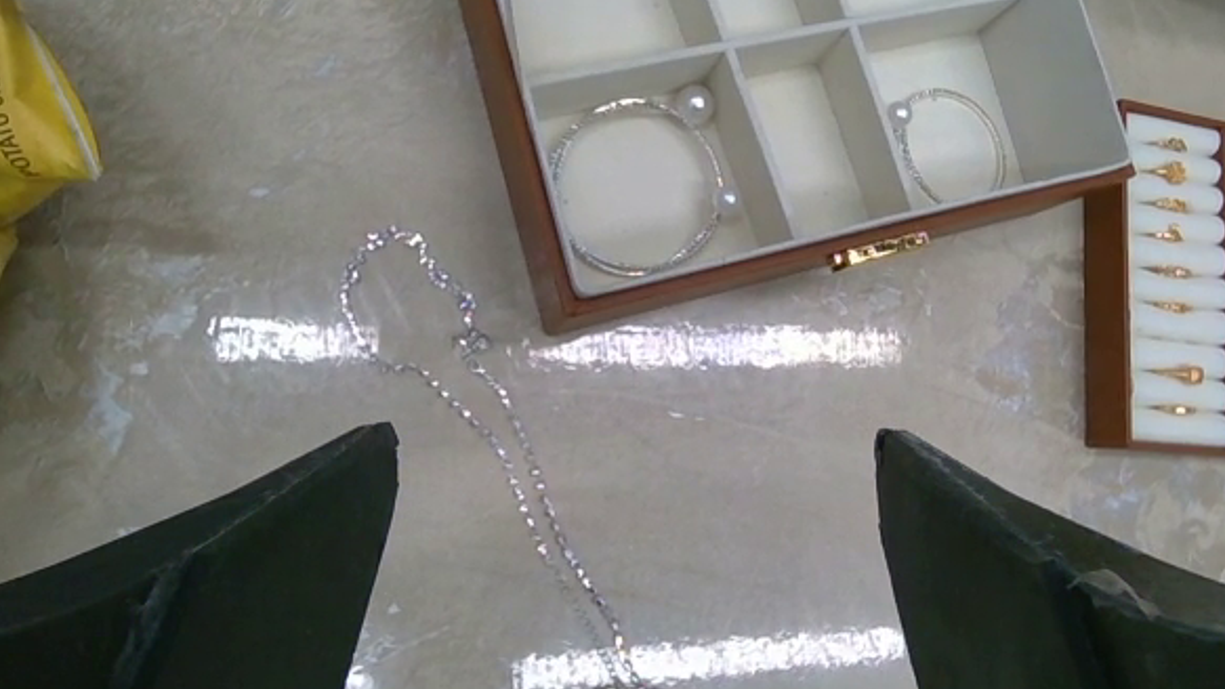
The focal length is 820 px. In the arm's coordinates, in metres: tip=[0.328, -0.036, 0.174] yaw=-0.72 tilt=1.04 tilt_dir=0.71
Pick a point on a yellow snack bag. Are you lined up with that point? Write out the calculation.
Yellow snack bag: pixel (45, 148)
Where the gripper would land if it went straight down: (547, 448)
Gap right in the image ≈ -0.138 m
Gap up in the image ≈ 0.076 m
Image right, in the arm's axes = (cos(yaw), sin(yaw)) = (cos(-0.72), sin(-0.72)) = (0.752, -0.659)
Image up, in the arm's axes = (-sin(yaw), cos(yaw)) = (0.659, 0.752)
Move = gap right * image right + gap up * image up = -0.138 * (0.752, -0.659) + 0.076 * (0.659, 0.752) = (-0.054, 0.148) m
New position = tip + move = (0.328, -0.036) + (-0.054, 0.148) = (0.274, 0.112) m
Distance to move = sqrt((-0.054)^2 + 0.148^2) = 0.158 m
Lined up (within 0.02 m)? 0.158 >= 0.02, so no
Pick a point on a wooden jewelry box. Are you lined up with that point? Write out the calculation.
Wooden jewelry box: pixel (1213, 248)
Where the gripper would land if it went straight down: (547, 448)
Gap right in the image ≈ 0.294 m
Gap up in the image ≈ 0.089 m
Image right, in the arm's axes = (cos(yaw), sin(yaw)) = (cos(-0.72), sin(-0.72)) = (0.752, -0.659)
Image up, in the arm's axes = (-sin(yaw), cos(yaw)) = (0.659, 0.752)
Move = gap right * image right + gap up * image up = 0.294 * (0.752, -0.659) + 0.089 * (0.659, 0.752) = (0.280, -0.127) m
New position = tip + move = (0.328, -0.036) + (0.280, -0.127) = (0.608, -0.163) m
Distance to move = sqrt(0.280^2 + (-0.127)^2) = 0.307 m
Lined up (within 0.02 m)? 0.307 >= 0.02, so no
